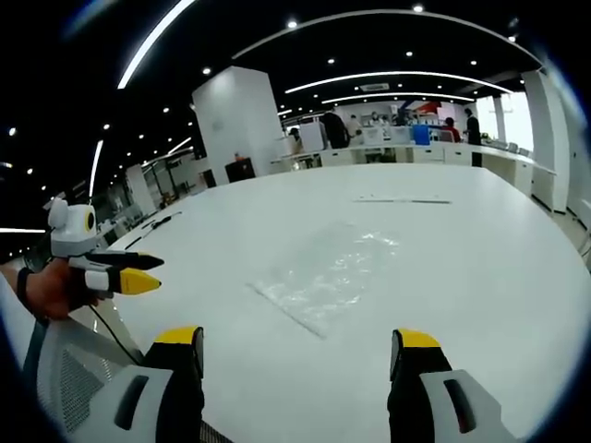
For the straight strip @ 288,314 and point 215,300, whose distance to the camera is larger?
Point 215,300
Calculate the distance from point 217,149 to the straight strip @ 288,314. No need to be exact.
About 2.8 meters
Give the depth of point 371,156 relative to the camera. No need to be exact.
About 3.6 meters
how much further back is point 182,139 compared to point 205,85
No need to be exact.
About 2.3 meters
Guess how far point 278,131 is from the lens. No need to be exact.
About 2.7 meters
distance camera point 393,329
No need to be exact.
About 0.2 meters
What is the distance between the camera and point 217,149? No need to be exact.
About 2.5 meters
